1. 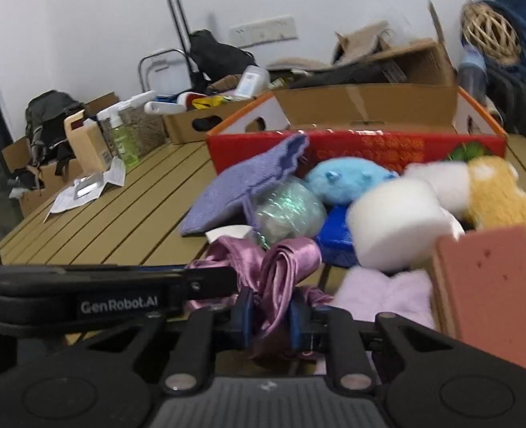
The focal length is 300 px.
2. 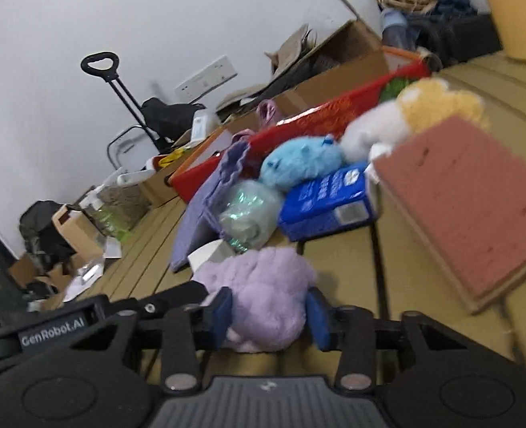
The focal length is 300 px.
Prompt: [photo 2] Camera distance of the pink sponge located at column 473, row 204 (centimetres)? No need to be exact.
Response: Roughly 11 cm from the viewpoint.

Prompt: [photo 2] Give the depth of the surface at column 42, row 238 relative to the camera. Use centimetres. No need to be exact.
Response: Roughly 124 cm.

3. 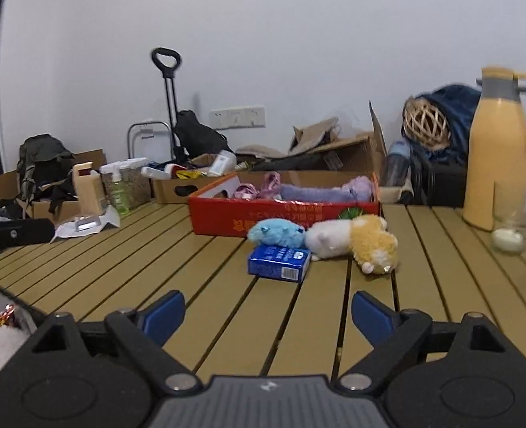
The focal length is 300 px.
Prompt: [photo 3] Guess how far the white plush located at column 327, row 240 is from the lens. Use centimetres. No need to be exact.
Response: About 39 cm.

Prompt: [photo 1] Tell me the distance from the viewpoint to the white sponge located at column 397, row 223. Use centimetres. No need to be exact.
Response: Estimated at 14 cm.

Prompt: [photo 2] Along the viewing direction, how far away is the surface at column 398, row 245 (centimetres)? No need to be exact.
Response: 17 cm or so.

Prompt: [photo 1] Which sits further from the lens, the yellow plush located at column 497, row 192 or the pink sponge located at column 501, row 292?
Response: The yellow plush is the more distant one.

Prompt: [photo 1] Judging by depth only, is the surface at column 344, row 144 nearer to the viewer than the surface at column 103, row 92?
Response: Yep

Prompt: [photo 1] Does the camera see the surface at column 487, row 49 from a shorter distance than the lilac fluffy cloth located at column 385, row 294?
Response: Nope

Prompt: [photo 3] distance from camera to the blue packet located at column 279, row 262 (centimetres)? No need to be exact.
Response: 37 cm, roughly.

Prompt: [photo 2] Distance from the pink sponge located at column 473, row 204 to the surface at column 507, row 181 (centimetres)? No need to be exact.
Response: Close to 2 cm.

